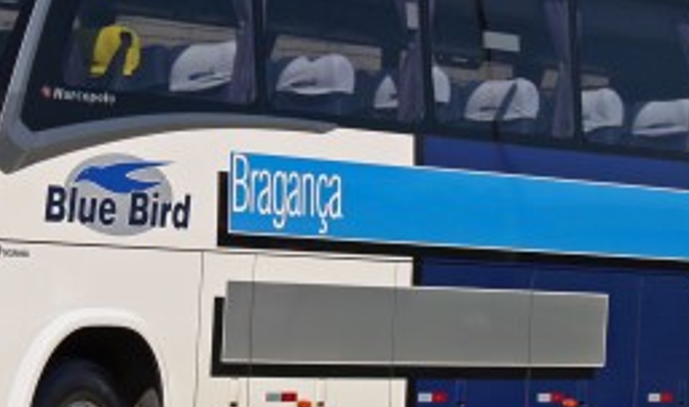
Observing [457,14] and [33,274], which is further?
[457,14]

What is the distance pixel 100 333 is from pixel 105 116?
1.18 m

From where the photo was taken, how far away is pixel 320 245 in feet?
53.6

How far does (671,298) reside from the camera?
64.1 ft

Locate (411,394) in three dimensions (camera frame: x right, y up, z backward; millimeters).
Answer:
(399, -1147, -17023)

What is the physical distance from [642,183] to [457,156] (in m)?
2.13

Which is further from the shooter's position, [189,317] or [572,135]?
[572,135]

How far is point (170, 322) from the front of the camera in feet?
50.2

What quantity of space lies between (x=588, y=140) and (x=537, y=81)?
70 cm

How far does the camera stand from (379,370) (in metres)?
16.8

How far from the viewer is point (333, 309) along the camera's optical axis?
54.0 feet

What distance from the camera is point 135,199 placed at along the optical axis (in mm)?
15029

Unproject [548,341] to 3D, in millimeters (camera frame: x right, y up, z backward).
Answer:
(1303, -883, -18261)

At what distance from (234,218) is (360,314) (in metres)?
1.31

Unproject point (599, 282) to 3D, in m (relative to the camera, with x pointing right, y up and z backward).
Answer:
(1.67, -0.52, -18.76)

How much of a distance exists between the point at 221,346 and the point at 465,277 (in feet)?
7.90

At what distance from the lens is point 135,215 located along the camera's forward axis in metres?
15.0

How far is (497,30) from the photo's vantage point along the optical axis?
18.0 meters

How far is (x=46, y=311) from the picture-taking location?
14.5 meters

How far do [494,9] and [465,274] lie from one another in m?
1.74

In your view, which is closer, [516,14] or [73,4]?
[73,4]
